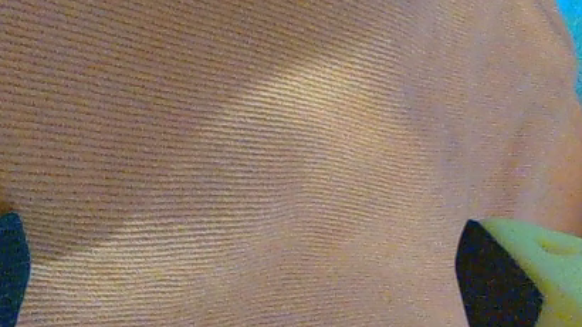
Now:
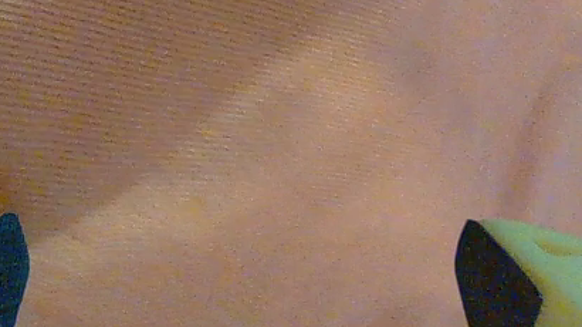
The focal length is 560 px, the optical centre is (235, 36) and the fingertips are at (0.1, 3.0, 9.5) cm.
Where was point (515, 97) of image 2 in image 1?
[497, 128]
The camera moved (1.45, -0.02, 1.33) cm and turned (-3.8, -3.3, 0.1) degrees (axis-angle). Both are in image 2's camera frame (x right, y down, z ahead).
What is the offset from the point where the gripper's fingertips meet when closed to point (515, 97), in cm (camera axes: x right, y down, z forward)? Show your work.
Same point in image 1: (497, 128)
Lens distortion: small
With the camera's turn undone = (497, 128) rotated by (3.8, 3.3, -0.1) degrees = (535, 92)
Parallax in x = 535 − 515 = 20 px
Pixels from centre = 535 − 235 = 300 px
Depth = (focal length × move right − pixels from centre × move ahead) / parallax = (560 × 1.45 − 300 × 1.33) / 20 = (812 − 399) / 20 = 413 / 20 = 20.6 cm
Right of the camera = (x − centre x) × depth / focal length = (515 − 235) × 20.6 / 560 = 10.3 cm
Down from the camera = (y − centre y) × depth / focal length = (97 − 36) × 20.6 / 560 = 2.2 cm
From the fingertips = (right, down, depth) − fingertips = (10.3, 2.2, 20.6) − (0.1, 3.0, 9.5) = (10.2, -0.8, 11.1) cm
Between the fingers? no
